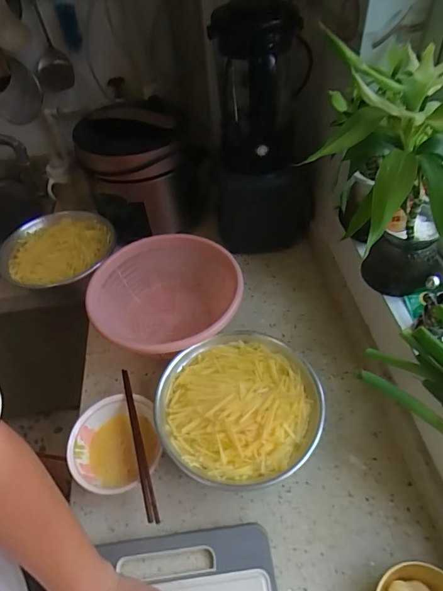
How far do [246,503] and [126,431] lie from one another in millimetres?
216

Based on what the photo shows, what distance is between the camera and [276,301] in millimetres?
840

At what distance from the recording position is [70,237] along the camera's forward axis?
2.919 feet

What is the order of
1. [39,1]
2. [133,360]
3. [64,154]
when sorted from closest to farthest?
[133,360] < [39,1] < [64,154]

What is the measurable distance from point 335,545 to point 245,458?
0.170 meters

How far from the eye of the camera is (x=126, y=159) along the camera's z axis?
796 mm

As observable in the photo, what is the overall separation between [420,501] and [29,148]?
118.8cm

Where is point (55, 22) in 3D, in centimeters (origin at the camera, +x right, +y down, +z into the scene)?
(-37.0, -60.7, 86.9)

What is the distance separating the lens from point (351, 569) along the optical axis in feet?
1.709

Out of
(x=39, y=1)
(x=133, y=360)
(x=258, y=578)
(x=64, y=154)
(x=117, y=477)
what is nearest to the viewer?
(x=258, y=578)

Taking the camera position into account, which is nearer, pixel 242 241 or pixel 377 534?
pixel 377 534

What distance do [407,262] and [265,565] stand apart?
47.4 centimetres

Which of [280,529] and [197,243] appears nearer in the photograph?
[280,529]

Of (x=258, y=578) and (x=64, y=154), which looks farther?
(x=64, y=154)

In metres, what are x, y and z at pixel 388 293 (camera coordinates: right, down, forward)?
(0.273, -0.004, 0.636)

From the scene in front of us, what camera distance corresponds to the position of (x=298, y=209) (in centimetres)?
87.4

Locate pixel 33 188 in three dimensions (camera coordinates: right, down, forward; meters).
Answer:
(-0.538, -0.305, 1.115)

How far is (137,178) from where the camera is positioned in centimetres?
81.8

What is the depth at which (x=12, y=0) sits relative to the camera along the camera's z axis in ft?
2.644

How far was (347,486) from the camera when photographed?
1.926 ft

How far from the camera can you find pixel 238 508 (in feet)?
1.893

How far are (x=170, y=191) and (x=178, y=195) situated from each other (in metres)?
0.020

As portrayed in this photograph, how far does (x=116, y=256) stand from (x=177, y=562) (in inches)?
20.93
